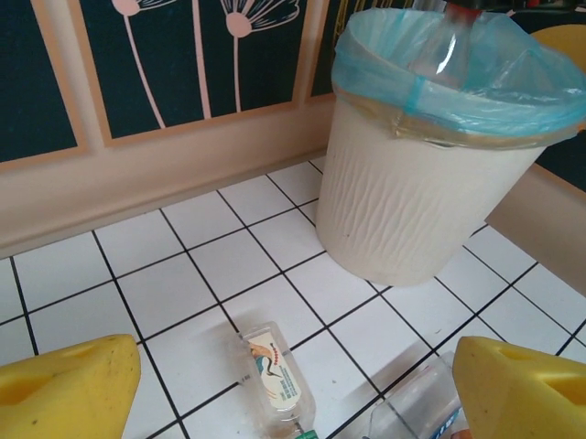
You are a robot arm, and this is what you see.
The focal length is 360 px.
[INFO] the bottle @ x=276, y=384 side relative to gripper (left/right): Left.
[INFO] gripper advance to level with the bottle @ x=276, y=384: 17.3 cm.
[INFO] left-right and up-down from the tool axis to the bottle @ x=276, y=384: 1.7 cm left / 22.3 cm down.
